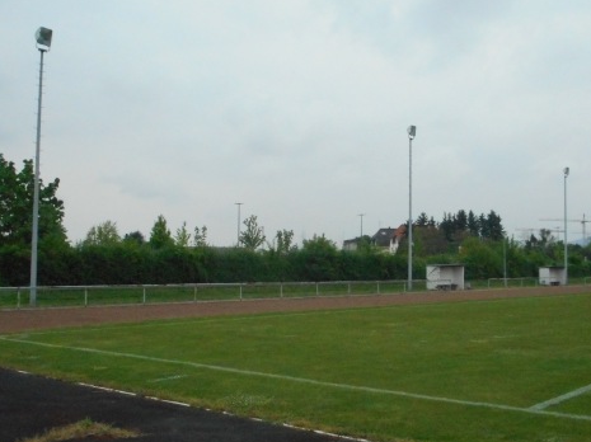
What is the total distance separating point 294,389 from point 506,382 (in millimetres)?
3095

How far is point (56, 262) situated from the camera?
112ft

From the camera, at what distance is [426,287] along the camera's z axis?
48942 millimetres

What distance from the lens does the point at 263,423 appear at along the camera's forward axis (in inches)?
309

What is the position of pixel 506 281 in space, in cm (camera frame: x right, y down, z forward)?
(1645, 471, 5553)

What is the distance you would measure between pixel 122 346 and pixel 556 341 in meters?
9.57

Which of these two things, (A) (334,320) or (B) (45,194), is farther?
(B) (45,194)

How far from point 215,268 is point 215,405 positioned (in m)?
34.5

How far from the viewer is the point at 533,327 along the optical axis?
19692 mm

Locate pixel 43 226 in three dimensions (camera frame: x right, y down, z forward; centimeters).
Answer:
(-1972, 47, 5719)

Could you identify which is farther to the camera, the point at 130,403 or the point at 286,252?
the point at 286,252

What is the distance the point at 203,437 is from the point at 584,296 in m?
37.4

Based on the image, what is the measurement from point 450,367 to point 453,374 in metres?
0.70

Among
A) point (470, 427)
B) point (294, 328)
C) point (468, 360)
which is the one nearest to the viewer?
point (470, 427)

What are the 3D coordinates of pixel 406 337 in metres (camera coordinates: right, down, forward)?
(2.65, 2.79, 17.13)

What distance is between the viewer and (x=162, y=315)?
82.3 feet

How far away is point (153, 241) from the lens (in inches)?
1912

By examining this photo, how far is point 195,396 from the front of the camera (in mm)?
9447

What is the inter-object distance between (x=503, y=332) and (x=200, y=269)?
2547cm

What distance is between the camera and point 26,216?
197 feet

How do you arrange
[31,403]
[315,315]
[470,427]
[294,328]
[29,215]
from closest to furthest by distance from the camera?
[470,427] < [31,403] < [294,328] < [315,315] < [29,215]

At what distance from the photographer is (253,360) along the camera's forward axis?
42.9 ft
